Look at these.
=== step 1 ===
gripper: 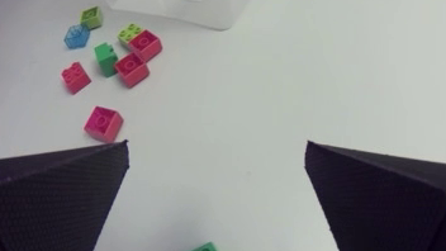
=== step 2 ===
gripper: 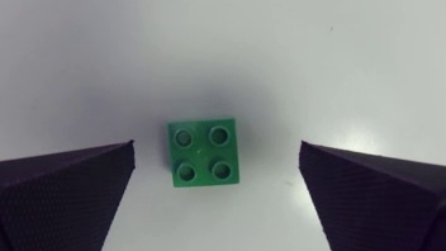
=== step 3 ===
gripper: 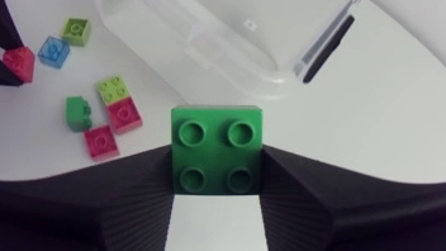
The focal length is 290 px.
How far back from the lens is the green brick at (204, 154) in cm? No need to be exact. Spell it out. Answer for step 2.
Thirteen centimetres

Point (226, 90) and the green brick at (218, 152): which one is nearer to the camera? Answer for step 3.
The green brick at (218, 152)

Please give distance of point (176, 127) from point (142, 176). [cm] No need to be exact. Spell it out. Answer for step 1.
Six centimetres

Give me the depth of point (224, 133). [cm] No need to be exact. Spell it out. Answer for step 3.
Ten centimetres

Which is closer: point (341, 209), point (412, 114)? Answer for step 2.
Point (341, 209)

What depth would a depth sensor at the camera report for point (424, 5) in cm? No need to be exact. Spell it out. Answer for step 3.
Forty-four centimetres

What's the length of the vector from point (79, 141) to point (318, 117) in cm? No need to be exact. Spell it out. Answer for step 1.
Twenty-seven centimetres

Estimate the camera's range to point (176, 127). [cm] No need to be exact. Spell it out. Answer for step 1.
Thirty centimetres

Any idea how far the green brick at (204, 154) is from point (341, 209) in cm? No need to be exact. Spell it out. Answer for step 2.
Seven centimetres

